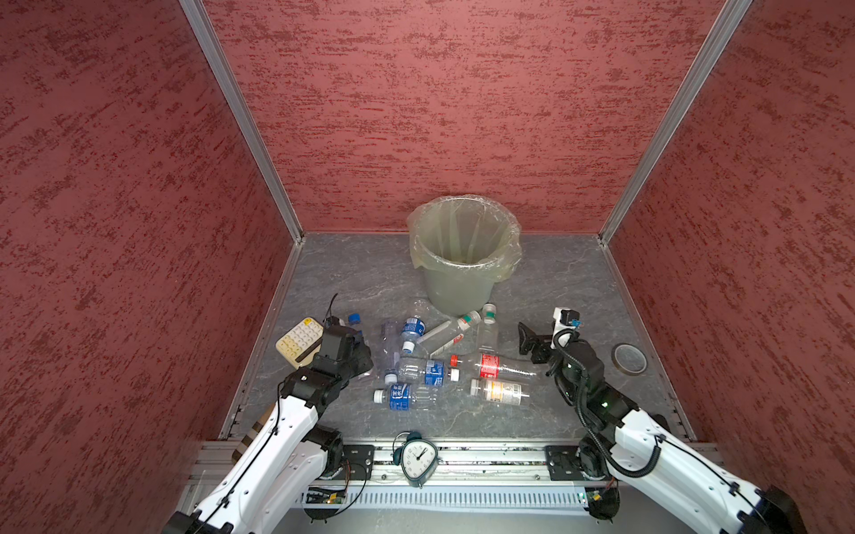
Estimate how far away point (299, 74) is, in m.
0.83
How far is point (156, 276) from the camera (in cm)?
64.6
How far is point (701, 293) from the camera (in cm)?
82.8
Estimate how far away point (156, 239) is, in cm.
64.9
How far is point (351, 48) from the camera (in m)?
0.78
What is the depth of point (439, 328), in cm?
94.5
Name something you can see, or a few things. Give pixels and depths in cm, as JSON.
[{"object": "green cap slim bottle", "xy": [446, 332], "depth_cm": 96.7}, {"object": "green heart alarm clock", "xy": [417, 456], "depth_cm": 73.2}, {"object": "aluminium front rail", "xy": [464, 478], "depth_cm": 74.8}, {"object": "clear green bin liner", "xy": [481, 234], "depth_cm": 97.9}, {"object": "tape roll", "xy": [628, 356], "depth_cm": 93.6}]
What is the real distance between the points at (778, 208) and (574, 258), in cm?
56.9
